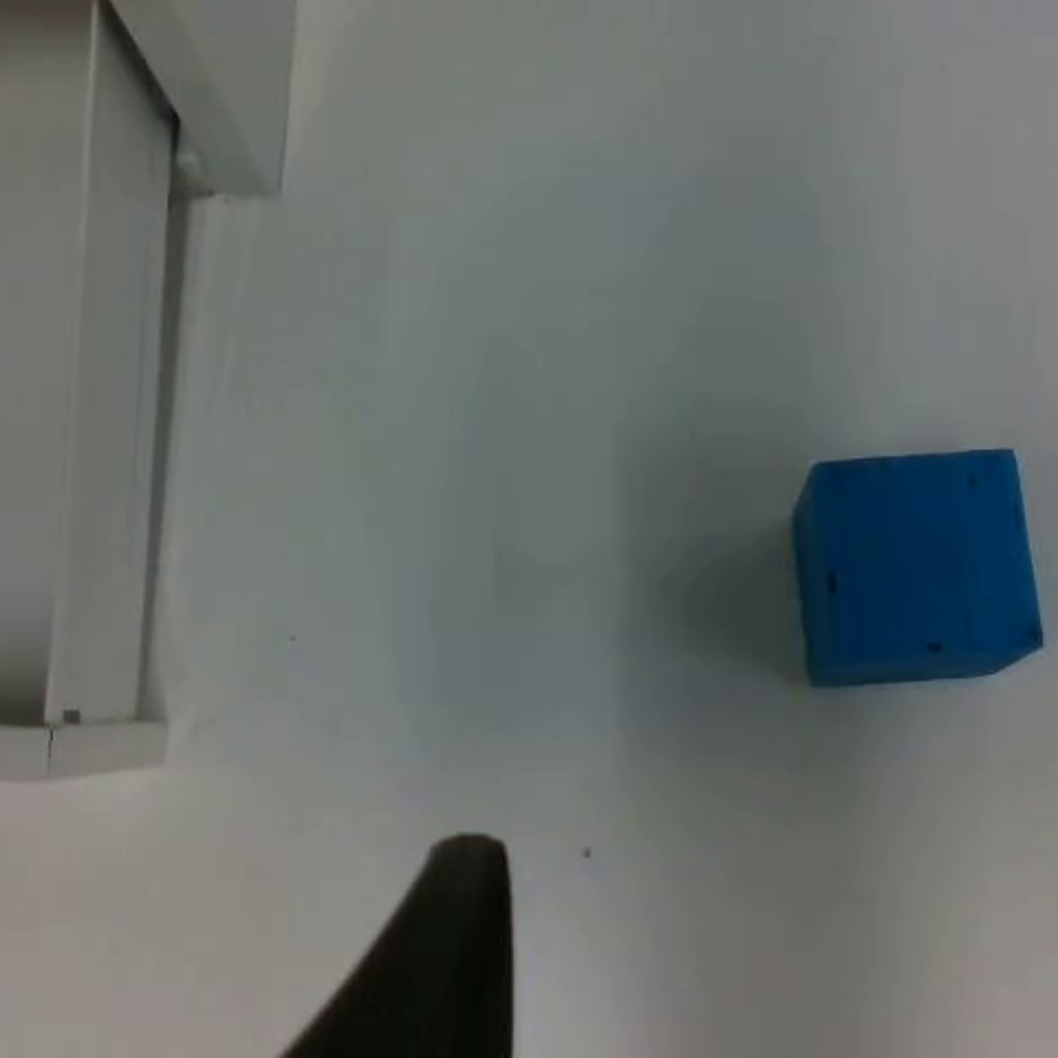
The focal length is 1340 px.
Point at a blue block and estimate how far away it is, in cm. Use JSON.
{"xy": [915, 574], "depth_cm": 31.8}
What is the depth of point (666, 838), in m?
0.358
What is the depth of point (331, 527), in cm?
38.0
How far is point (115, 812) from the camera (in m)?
0.367
